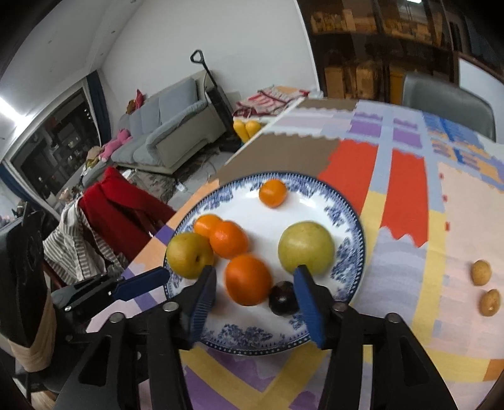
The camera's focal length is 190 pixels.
The vertical direction in the picture that takes the blue-and-white plate at (237,329) to the pale green fruit at (307,244) is up.
Going from the small orange at (247,278) to the pale green fruit at (307,244) in camera left/right, up/down and forward/back terms: 4 centimeters right, 3 centimeters up and 0 centimeters back.
